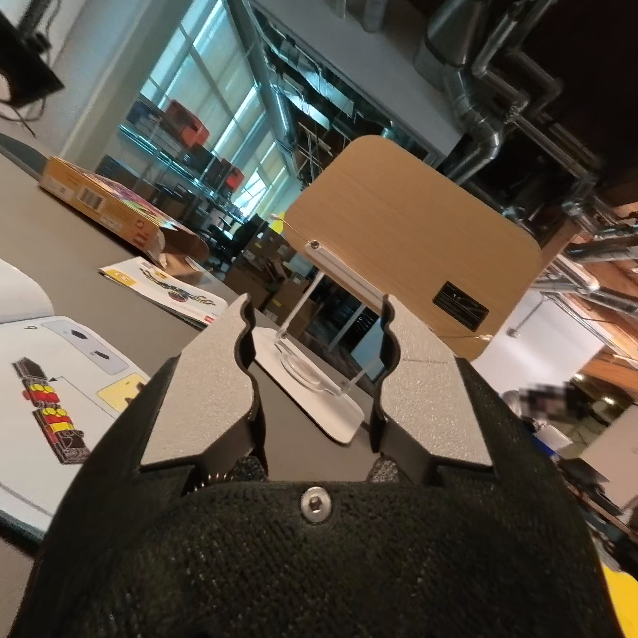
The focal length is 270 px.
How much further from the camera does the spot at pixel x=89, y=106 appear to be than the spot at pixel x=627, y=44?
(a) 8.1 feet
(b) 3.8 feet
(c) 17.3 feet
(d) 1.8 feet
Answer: d
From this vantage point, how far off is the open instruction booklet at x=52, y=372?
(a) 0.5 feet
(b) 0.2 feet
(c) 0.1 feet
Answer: a
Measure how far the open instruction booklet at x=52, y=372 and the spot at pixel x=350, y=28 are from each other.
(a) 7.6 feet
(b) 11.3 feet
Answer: b
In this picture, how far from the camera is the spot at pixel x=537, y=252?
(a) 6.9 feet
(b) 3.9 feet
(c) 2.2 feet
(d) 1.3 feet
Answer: d
